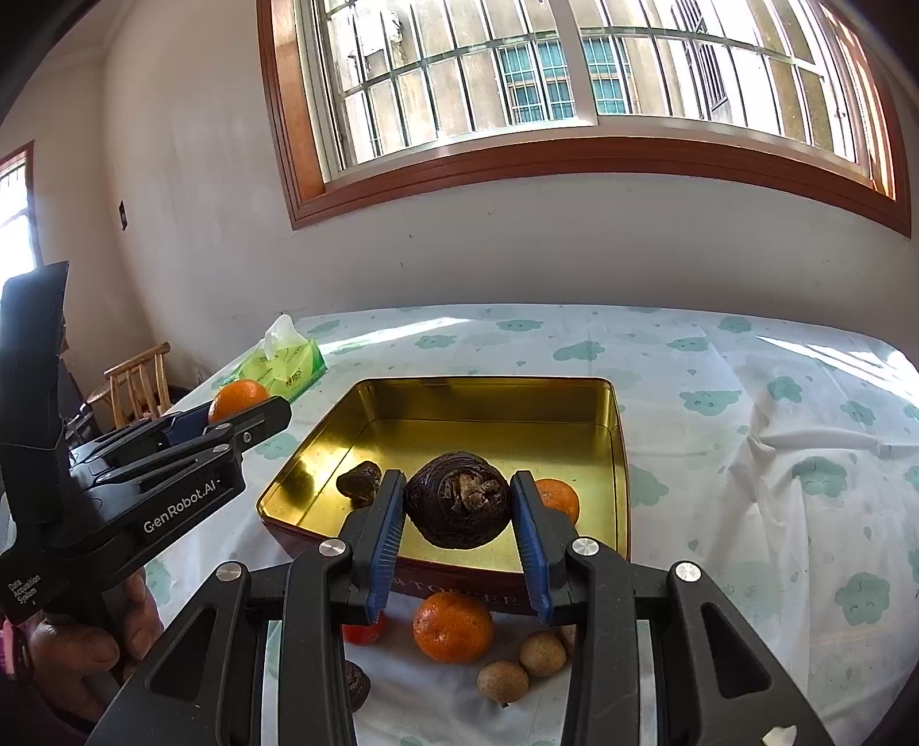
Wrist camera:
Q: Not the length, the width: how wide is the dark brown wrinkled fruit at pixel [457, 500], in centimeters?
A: Probably around 3.3 centimeters.
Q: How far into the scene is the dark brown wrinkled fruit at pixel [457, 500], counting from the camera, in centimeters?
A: That's 10.5 centimeters.
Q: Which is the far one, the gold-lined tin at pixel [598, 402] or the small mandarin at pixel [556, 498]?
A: I think the gold-lined tin.
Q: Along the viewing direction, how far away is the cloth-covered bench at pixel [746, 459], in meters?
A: The depth is 0.198 meters.
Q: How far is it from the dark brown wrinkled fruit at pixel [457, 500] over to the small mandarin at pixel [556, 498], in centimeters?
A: Around 11.8 centimeters.
